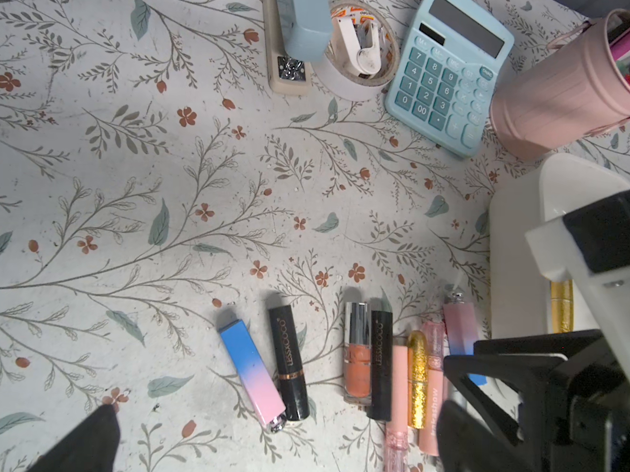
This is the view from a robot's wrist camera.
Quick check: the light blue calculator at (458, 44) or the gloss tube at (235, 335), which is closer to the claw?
The gloss tube.
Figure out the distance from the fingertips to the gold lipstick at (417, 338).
~9.0 inches.
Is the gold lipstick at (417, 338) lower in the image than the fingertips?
No.
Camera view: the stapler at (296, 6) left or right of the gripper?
Right.
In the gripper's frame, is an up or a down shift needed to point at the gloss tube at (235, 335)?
Down.
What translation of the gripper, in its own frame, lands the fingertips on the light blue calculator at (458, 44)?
Right 8.0 inches, up 4.2 inches, forward 13.5 inches.
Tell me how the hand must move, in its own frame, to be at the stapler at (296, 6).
Right 0.7 inches, up 4.9 inches, forward 9.3 inches.
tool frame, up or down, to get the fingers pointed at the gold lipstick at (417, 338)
Down.
